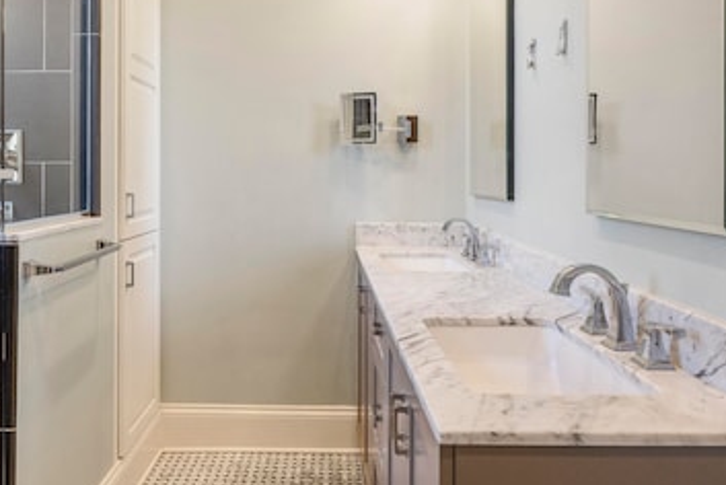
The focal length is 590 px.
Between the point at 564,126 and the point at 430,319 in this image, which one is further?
the point at 564,126

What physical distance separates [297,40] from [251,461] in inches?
74.8

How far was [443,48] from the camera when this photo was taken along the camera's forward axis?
8.83ft

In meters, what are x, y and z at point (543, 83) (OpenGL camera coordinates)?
(0.56, 0.50, -1.85)

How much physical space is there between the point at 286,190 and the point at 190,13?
93 cm

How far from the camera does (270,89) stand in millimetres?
2647

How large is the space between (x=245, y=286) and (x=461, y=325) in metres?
1.50

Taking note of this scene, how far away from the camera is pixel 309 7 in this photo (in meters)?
2.62

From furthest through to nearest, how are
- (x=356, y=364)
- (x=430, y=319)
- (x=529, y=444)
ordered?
(x=356, y=364), (x=430, y=319), (x=529, y=444)

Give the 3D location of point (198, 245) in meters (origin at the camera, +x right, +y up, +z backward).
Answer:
(-0.77, -0.01, -2.70)

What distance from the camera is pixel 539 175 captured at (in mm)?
1921

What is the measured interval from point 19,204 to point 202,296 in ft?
3.73

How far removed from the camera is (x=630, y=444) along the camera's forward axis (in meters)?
0.88

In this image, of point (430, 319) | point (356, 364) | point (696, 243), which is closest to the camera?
point (696, 243)

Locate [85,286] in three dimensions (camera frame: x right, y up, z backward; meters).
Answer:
(-0.91, -0.14, -1.88)

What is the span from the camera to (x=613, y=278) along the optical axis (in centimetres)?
130

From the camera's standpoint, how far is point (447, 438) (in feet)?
2.81

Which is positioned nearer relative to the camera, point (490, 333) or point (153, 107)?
point (490, 333)

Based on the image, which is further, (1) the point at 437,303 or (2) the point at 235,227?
(2) the point at 235,227

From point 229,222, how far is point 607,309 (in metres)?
1.75

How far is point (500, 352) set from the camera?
1494mm

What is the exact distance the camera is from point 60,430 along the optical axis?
5.72 feet

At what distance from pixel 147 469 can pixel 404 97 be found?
6.49 ft
